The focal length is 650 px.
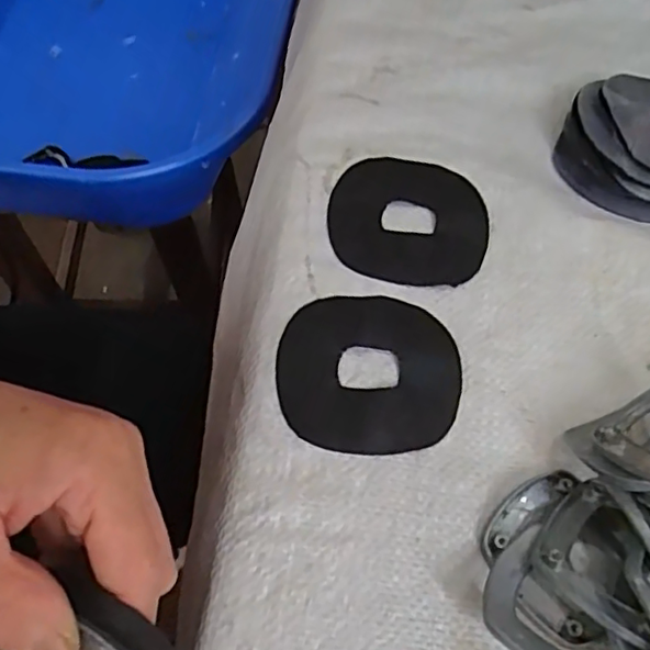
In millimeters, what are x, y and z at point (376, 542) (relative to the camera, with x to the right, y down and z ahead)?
(21, 87, 254)

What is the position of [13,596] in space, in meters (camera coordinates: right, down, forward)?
(-0.081, 0.072, 0.170)

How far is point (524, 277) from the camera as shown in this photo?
32.6 centimetres

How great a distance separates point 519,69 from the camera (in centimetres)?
40.3

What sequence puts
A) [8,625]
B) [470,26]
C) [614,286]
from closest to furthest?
1. [8,625]
2. [614,286]
3. [470,26]

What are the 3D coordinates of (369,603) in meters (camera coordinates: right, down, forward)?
(0.017, 0.107, 0.243)

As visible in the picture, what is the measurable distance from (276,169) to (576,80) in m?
0.195

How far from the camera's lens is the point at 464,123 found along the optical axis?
1.228ft

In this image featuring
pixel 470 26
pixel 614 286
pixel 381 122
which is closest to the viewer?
pixel 614 286

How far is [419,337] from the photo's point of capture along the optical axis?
301mm

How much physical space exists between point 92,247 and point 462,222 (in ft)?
3.298

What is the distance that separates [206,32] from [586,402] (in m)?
0.678

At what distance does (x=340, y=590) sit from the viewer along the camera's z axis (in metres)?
0.245

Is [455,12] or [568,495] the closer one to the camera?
[568,495]

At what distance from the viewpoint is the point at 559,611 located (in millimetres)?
242

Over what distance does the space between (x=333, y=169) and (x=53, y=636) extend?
25.2cm

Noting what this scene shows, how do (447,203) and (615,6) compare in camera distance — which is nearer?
(447,203)

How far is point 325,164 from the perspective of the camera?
0.347 meters

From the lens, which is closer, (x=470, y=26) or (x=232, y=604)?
(x=232, y=604)

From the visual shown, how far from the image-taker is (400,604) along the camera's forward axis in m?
0.243

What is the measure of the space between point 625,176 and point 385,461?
0.681 feet

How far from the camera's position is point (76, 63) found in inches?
29.89

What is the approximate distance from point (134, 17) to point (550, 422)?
737 millimetres
